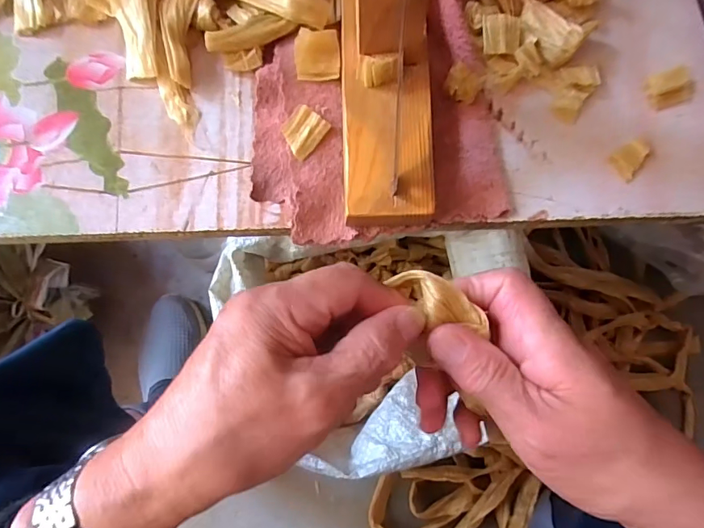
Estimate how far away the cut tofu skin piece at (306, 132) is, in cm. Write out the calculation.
Edge pixels: (322, 116), (292, 154)
True size ~ 2.7 cm
Size in the image = sqrt((322 - 292)**2 + (154 - 116)**2) = 48 px
Focal length ~ 460 px
Depth = focal length * true size / size in the image = 460 * 2.7 / 48 = 25.9 cm
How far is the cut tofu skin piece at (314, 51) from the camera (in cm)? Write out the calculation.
Edge pixels: (317, 30), (317, 81)
True size ~ 2.9 cm
Size in the image = 81 - 30 = 51 px
Depth = focal length * true size / size in the image = 460 * 2.9 / 51 = 26.2 cm
